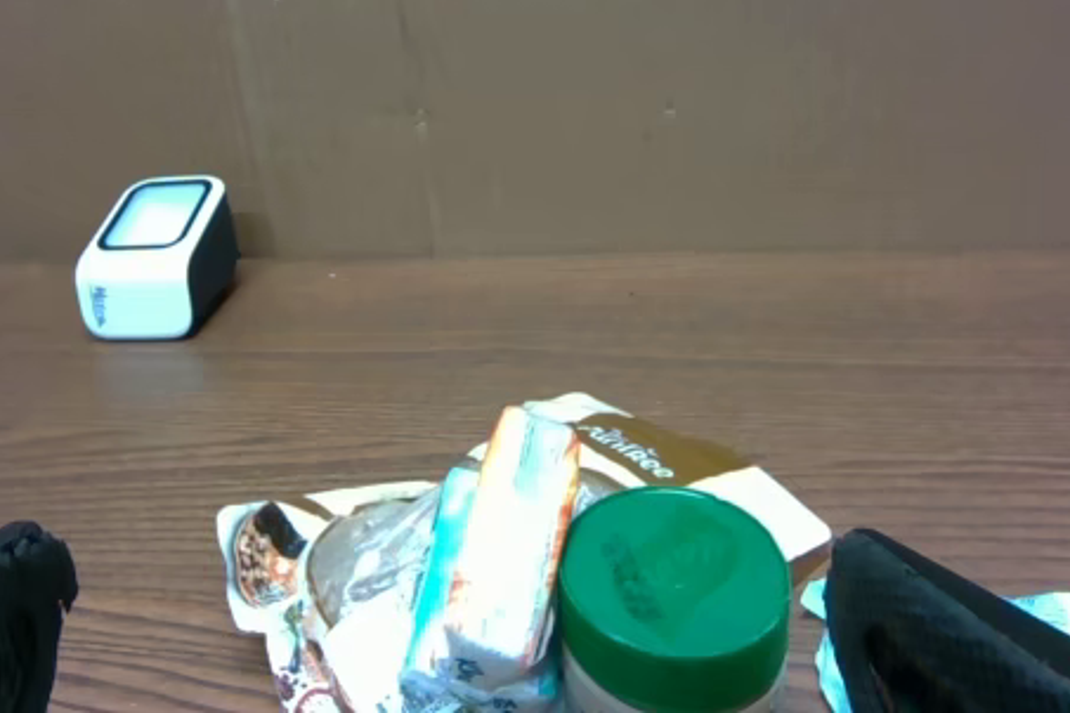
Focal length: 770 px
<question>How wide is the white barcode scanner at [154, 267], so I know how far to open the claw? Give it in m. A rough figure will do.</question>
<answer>0.11</answer>
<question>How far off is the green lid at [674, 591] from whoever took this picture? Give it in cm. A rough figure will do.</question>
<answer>21</answer>
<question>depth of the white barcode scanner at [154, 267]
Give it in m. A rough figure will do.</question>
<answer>0.54</answer>
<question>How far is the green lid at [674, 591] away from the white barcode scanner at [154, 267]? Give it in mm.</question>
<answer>445</answer>
